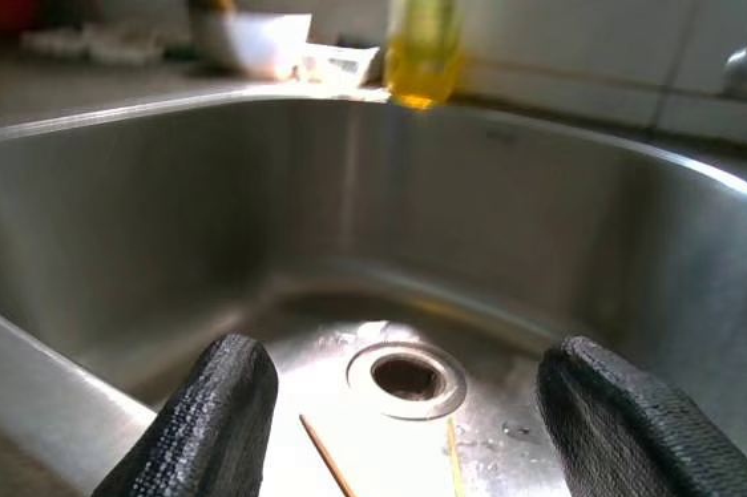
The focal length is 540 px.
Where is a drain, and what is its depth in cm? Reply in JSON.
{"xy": [407, 378], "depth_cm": 47.8}
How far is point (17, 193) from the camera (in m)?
0.33
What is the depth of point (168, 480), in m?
0.06
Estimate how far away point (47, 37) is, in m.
0.65
